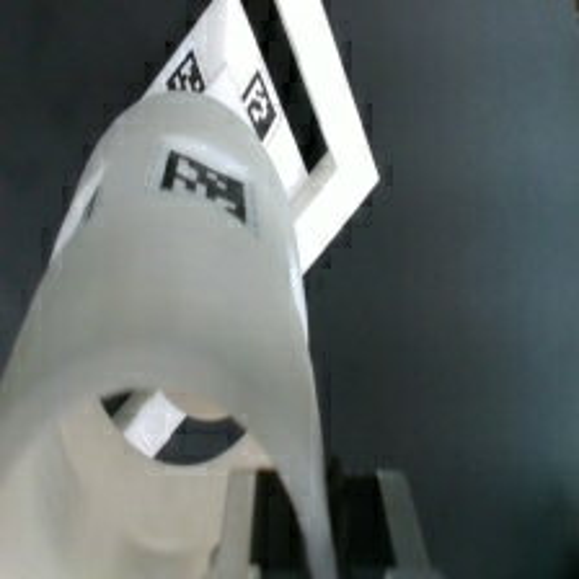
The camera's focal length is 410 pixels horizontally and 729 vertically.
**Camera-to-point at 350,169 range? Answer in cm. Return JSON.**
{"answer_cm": 25.9}

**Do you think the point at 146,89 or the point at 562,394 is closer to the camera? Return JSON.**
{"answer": "point at 146,89"}

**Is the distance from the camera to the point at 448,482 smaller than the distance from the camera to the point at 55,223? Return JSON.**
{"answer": false}

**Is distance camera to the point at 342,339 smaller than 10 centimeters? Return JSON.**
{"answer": false}

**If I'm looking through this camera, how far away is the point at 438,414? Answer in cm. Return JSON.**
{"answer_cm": 35.0}

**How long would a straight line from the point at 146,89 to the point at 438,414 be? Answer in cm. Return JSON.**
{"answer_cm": 27.0}

